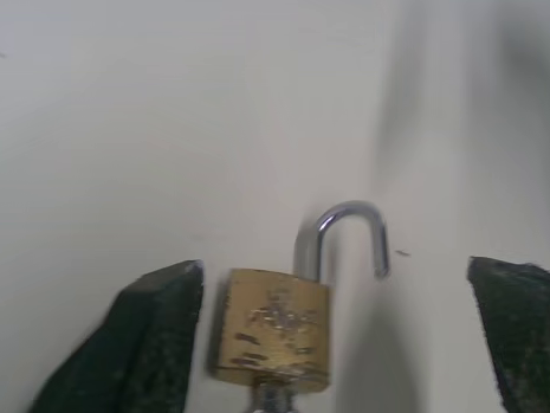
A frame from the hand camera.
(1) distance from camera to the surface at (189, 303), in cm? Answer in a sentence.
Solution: Measured from the camera, the surface at (189, 303) is 9.0 centimeters away.
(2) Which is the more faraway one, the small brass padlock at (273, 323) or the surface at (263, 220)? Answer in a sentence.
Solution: Measured from the camera, the farther of the small brass padlock at (273, 323) and the surface at (263, 220) is the surface at (263, 220).
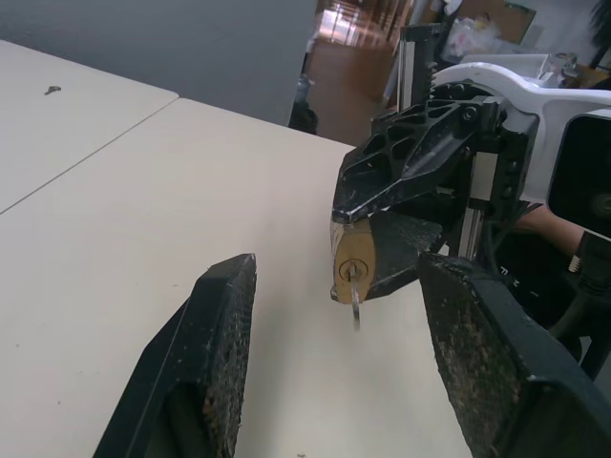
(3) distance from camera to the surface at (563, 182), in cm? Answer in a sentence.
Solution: Measured from the camera, the surface at (563, 182) is 13.8 centimeters away.
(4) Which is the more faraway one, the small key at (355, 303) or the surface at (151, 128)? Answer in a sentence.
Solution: Measured from the camera, the farther of the small key at (355, 303) and the surface at (151, 128) is the surface at (151, 128).
